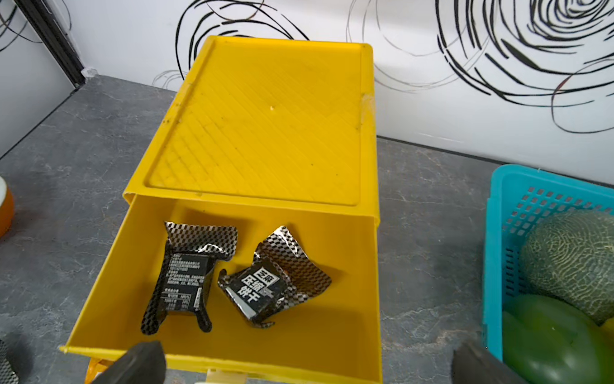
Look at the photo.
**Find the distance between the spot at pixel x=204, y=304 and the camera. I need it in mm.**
Roughly 236 millimetres.

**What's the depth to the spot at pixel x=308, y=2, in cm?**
Depth: 45.8 centimetres.

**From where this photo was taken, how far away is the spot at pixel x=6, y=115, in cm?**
59.4 centimetres.

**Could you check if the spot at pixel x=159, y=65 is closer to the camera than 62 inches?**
yes

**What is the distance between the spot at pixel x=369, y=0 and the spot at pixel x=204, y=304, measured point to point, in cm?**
Around 42.6 centimetres, point to point.

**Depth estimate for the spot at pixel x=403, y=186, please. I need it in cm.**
Maybe 49.7 centimetres.

